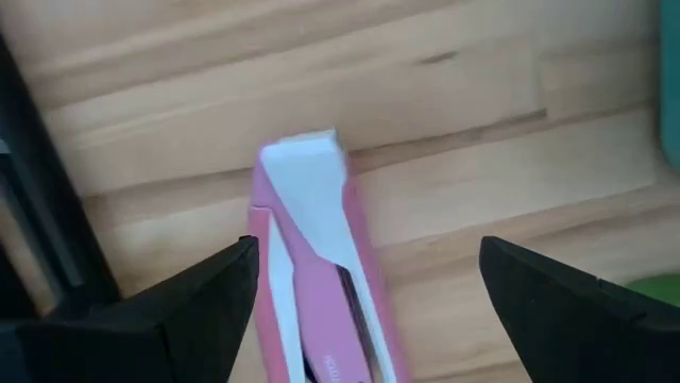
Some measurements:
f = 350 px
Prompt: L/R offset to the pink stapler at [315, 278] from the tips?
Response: Roughly 0.9 inches left for the pink stapler at [315, 278].

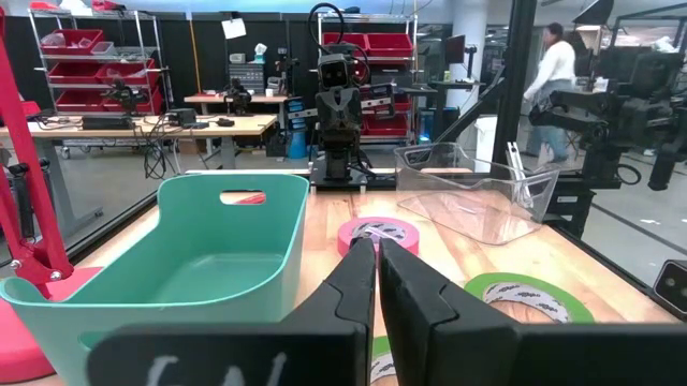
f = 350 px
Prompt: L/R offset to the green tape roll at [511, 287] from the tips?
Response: Roughly 6.9 inches right for the green tape roll at [511, 287].

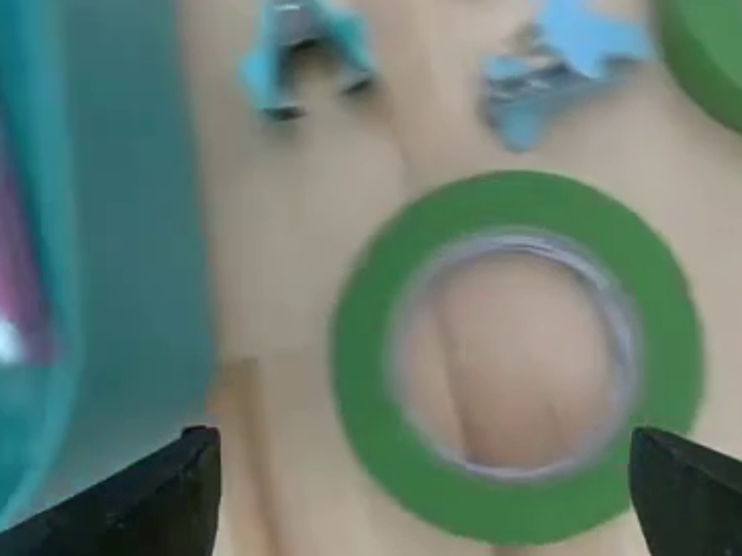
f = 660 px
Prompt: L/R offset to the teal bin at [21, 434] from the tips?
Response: Roughly 5.7 inches left for the teal bin at [21, 434].

